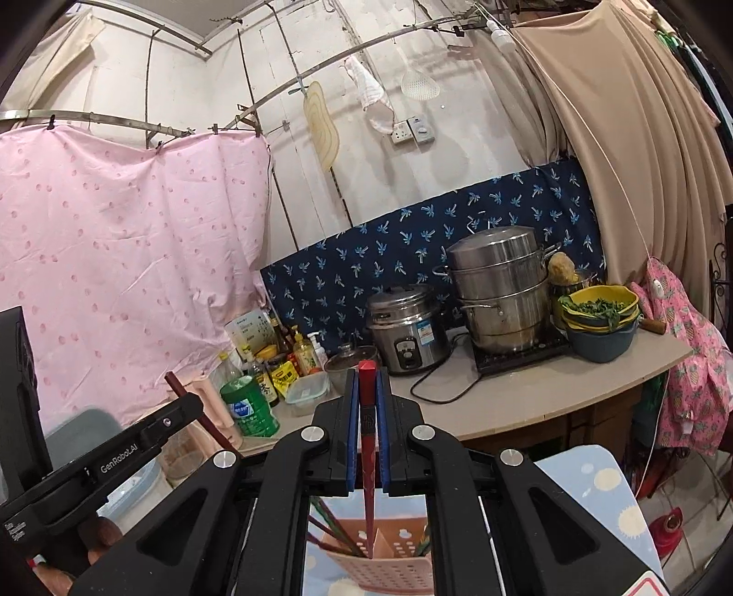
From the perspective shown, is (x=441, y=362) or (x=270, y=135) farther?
(x=270, y=135)

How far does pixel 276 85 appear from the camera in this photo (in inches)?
42.12

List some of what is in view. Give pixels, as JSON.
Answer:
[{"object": "red chopstick", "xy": [368, 390]}]

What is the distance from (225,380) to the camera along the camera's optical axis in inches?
36.98

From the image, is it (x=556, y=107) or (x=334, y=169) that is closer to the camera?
(x=556, y=107)

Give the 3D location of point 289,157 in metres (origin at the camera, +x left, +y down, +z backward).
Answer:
(0.371, -0.713, -1.170)

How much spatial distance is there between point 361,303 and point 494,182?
0.720m

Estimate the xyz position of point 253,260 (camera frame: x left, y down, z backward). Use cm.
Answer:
(50.8, -21.0, -117.0)

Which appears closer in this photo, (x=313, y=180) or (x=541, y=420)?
(x=541, y=420)

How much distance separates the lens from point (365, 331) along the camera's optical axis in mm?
1228

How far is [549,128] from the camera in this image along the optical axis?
0.753 metres

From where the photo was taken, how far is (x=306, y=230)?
1246 mm

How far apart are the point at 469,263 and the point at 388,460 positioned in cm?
69.1

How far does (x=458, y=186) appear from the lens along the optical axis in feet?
3.425

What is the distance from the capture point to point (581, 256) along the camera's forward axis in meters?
0.791

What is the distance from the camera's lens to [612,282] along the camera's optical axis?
0.734 meters

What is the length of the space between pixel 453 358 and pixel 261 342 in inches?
30.60

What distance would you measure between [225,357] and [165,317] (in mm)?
305
